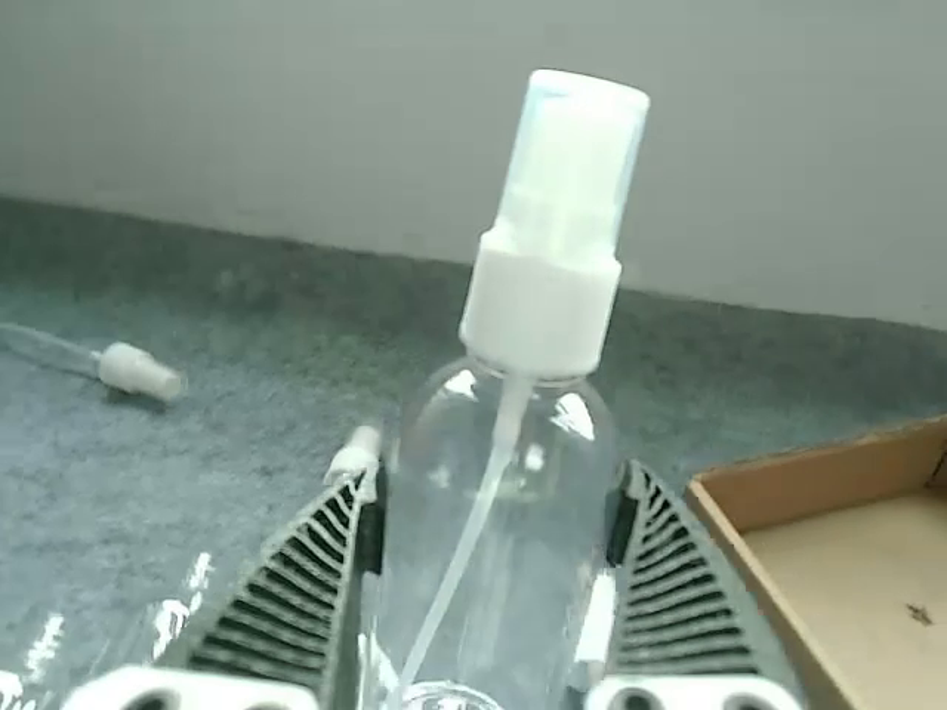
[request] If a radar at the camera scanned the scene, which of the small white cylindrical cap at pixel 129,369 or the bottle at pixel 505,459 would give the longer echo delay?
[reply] The small white cylindrical cap
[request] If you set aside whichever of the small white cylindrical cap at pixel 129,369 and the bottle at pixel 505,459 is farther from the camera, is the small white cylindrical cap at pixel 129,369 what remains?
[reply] No
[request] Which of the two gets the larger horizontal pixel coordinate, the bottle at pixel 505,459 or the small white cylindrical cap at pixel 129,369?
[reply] The bottle
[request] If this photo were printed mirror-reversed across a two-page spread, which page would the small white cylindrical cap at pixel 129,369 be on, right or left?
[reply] Right
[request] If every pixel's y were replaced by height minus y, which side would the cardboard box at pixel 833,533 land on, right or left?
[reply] Right
